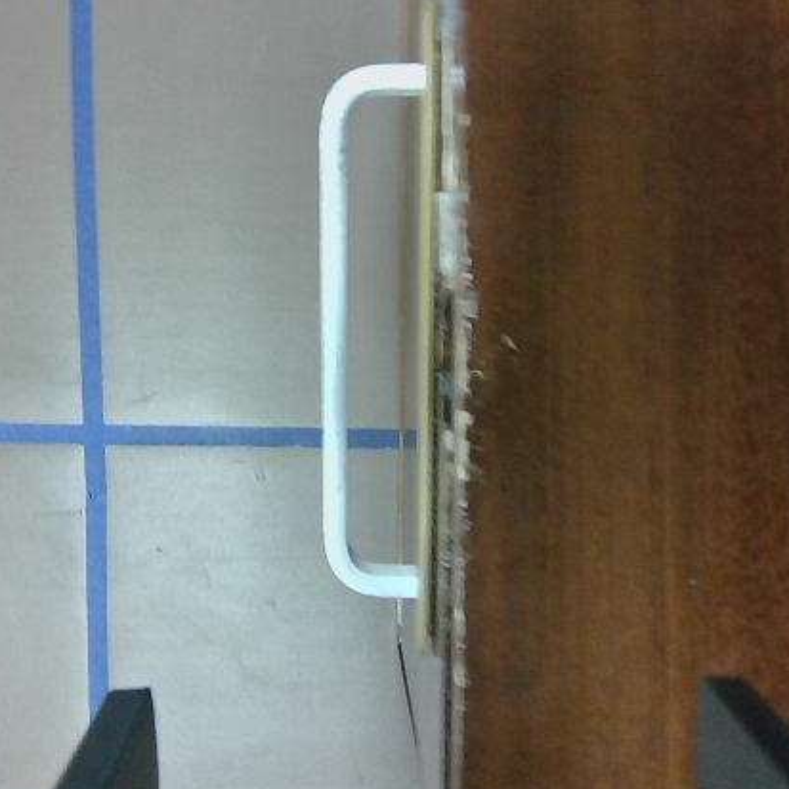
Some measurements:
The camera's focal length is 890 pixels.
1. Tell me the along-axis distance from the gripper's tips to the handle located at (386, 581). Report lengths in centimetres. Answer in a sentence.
Measured along the approach axis, the fingertips are short of the handle located at (386, 581) by 16.8 cm.
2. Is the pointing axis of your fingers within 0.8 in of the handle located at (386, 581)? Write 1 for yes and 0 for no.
0
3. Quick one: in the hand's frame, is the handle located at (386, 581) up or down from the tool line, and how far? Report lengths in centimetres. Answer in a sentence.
The up/down offset of the handle located at (386, 581) from the tool axis, in the end effector's frame, is 3.5 cm down.
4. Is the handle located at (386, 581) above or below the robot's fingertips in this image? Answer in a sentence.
The handle located at (386, 581) appears above the robot's fingertips in the image.
